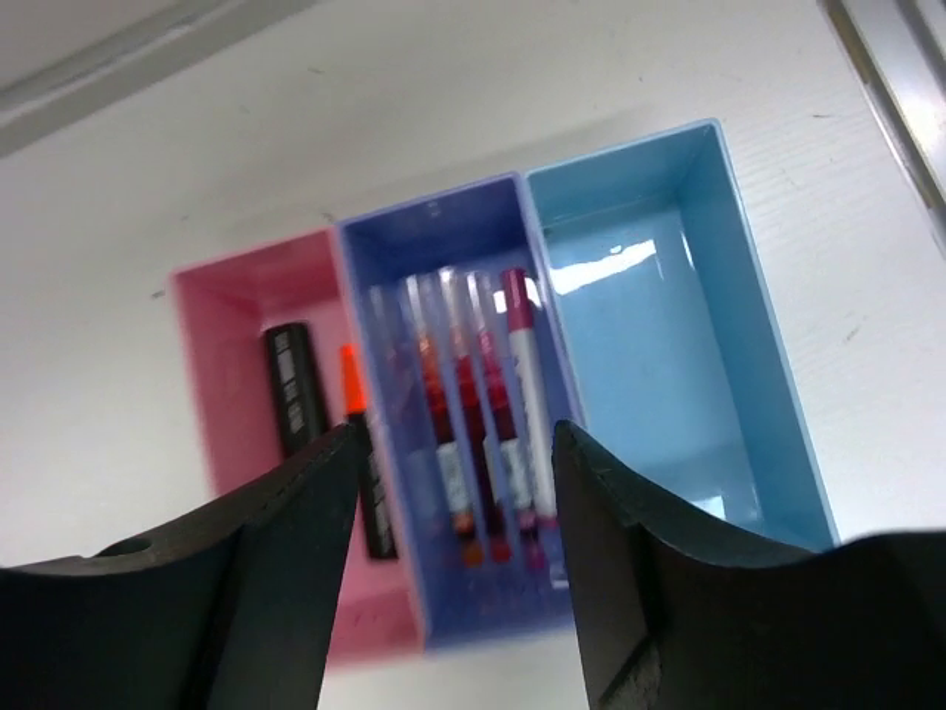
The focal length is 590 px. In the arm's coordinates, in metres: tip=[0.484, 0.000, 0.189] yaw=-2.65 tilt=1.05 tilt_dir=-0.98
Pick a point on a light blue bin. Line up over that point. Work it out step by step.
Light blue bin: pixel (639, 230)
Spot straight below the gripper: (511, 443)
Offset right in the image ≈ 0.062 m
Offset up in the image ≈ 0.099 m
Image right, in the arm's axes = (cos(yaw), sin(yaw)) = (cos(-2.65), sin(-2.65)) = (-0.882, -0.472)
Image up, in the arm's axes = (-sin(yaw), cos(yaw)) = (0.472, -0.882)
Move = offset right × image right + offset up × image up = 0.062 × (-0.882, -0.472) + 0.099 × (0.472, -0.882) = (-0.008, -0.117) m
Target = tip + move = (0.484, 0.000) + (-0.008, -0.117) = (0.476, -0.117) m
Length of the move = √((-0.008)² + (-0.117)²) = 0.117 m
Lined up to begin with (within 0.02 m)? 0.117 ≥ 0.02, so no
